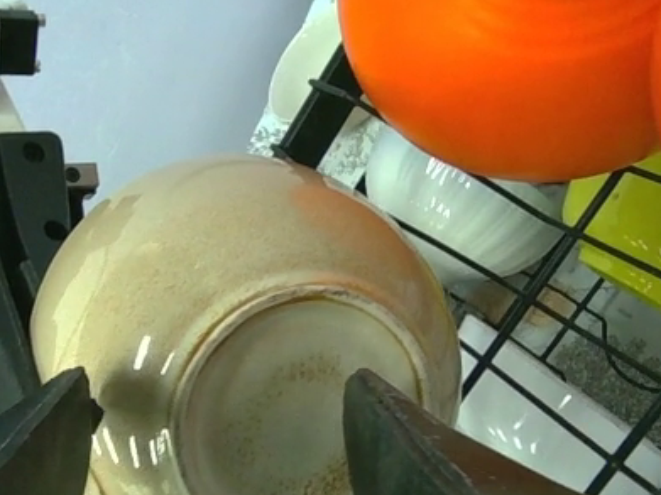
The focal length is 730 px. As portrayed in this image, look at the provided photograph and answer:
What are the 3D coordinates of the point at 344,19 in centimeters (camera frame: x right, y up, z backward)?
(0.3, 6.1, -20.1)

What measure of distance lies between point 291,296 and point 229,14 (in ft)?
2.39

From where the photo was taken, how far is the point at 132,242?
16.5 centimetres

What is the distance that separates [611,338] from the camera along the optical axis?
40.9 cm

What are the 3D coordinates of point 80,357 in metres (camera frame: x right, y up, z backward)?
(-0.056, -0.025, -0.158)

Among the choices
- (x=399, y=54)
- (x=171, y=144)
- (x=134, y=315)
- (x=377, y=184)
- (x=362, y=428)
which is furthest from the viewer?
(x=171, y=144)

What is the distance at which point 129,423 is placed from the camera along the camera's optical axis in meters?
0.15

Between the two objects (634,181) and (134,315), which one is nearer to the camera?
(134,315)

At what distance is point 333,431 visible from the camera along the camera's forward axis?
16.1 centimetres

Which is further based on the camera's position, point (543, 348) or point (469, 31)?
point (543, 348)

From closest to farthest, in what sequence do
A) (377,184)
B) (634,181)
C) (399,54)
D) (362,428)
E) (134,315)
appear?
(362,428) → (134,315) → (399,54) → (634,181) → (377,184)

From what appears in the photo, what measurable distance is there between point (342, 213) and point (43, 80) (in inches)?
24.60

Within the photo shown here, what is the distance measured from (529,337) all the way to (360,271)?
30.5 cm

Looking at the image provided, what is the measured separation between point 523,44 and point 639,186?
174 mm

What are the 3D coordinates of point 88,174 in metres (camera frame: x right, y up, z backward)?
(-0.091, 0.027, -0.265)

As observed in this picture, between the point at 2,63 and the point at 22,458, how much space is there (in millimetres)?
202

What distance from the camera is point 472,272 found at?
403 mm

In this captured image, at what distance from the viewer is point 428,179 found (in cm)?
39.5

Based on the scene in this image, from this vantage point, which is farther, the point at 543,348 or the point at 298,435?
the point at 543,348

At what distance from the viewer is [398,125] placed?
0.20 meters

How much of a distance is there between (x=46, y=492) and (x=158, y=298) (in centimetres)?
5.5

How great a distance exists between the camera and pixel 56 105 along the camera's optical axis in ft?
2.35

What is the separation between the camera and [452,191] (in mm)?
388
